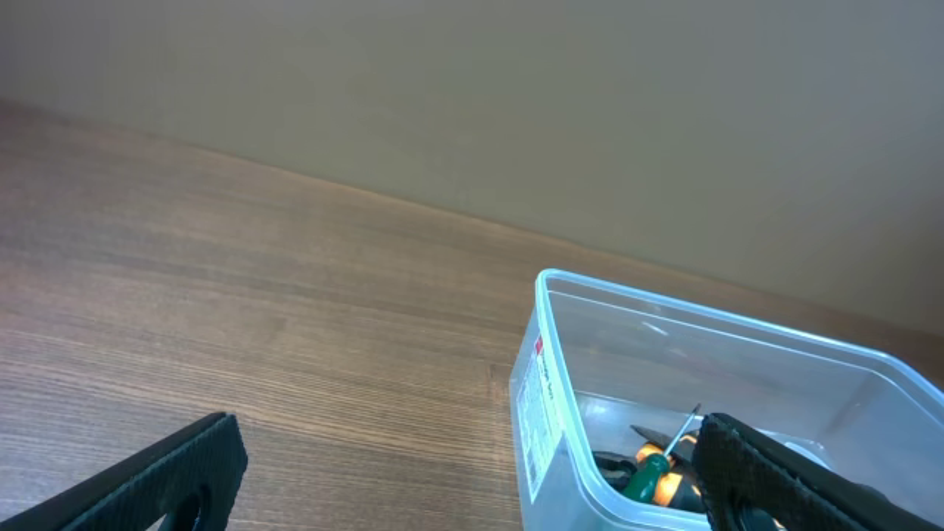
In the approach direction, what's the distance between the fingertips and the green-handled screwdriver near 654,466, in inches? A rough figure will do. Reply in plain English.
Counting only the direction the gripper points, the green-handled screwdriver near 654,466 is ahead of the jaw tips by 6in.
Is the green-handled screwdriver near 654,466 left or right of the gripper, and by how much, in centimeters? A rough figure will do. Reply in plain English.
The lateral move that lines the hand up with the green-handled screwdriver near 654,466 is 12cm to the right.
